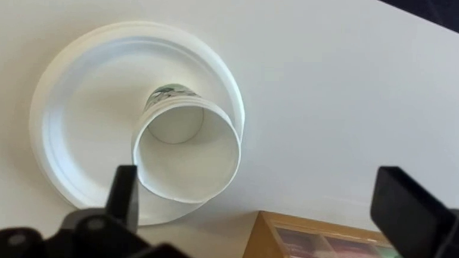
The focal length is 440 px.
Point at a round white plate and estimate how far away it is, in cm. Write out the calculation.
Position in the image: (133, 56)
Endpoints: (34, 150), (220, 58)
Span in pixels = √((220 − 34)² + (150 − 58)²) = 208 px
Physical span ≈ 22.2 cm
Distance from the camera = focal length × physical span / span in pixels = 440 × 22.2 / 208 = 47.0 cm
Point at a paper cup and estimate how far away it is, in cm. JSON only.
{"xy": [186, 141], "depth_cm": 47.4}
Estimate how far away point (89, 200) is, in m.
0.501
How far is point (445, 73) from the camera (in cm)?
48.9
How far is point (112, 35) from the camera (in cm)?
44.3
